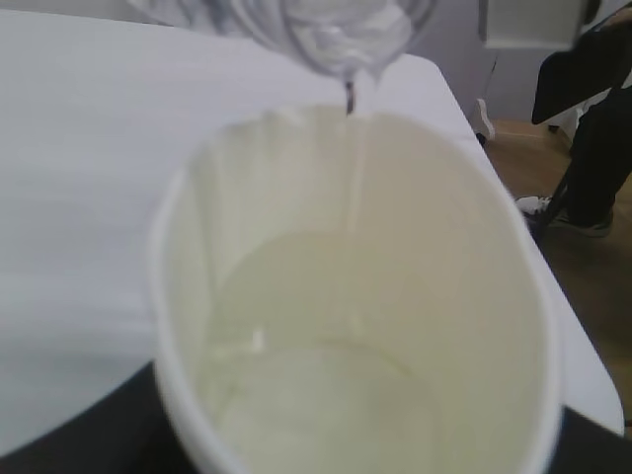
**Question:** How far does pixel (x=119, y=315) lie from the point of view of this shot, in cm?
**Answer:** 20 cm.

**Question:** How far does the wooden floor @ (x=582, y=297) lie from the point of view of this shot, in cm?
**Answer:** 126 cm.

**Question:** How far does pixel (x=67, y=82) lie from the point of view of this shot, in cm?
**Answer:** 36 cm.

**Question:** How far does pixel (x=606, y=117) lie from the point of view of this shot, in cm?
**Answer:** 115 cm.

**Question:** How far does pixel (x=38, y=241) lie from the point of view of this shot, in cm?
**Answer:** 22 cm.

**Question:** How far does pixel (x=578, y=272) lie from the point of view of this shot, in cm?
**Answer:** 134 cm.

